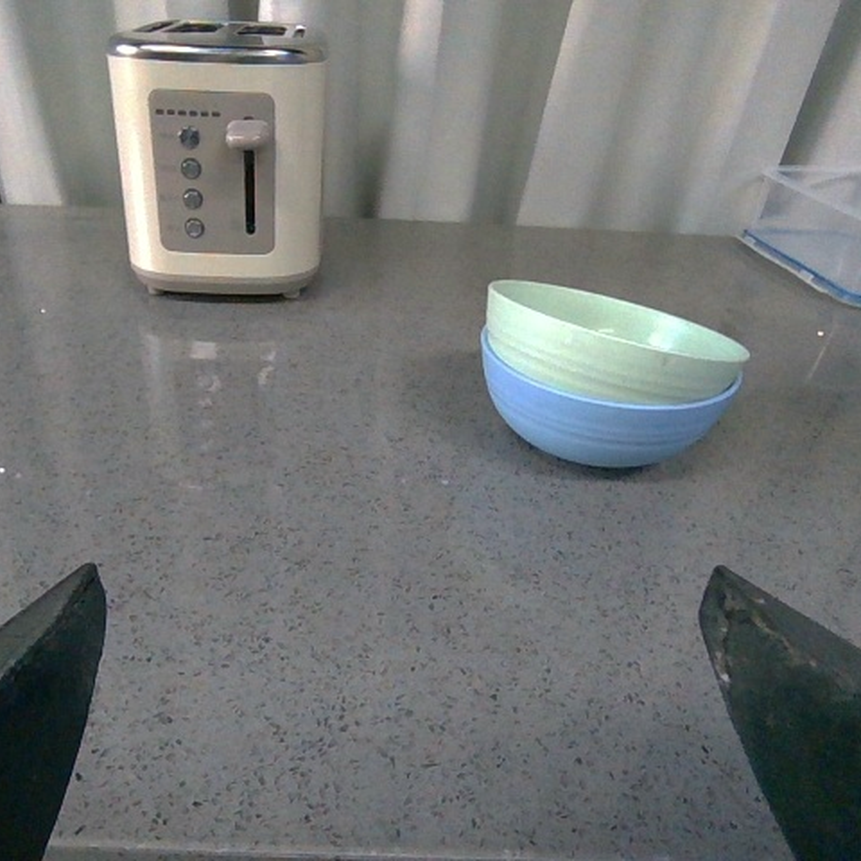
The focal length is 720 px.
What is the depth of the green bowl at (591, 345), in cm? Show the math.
True span ≈ 12.3 cm
Edges: (486, 319), (733, 380)
Span in pixels = √((733 − 486)² + (380 − 319)²) = 254 px
Depth = focal length × true span ÷ span in pixels = 720 × 12.3 ÷ 254 = 34.9 cm
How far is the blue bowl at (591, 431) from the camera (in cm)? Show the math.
True span ≈ 11.0 cm
Edges: (488, 388), (708, 428)
Span in pixels = √((708 − 488)² + (428 − 388)²) = 224 px
Depth = focal length × true span ÷ span in pixels = 720 × 11.0 ÷ 224 = 35.4 cm
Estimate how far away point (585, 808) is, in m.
0.227
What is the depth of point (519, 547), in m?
0.332
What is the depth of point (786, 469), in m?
0.400
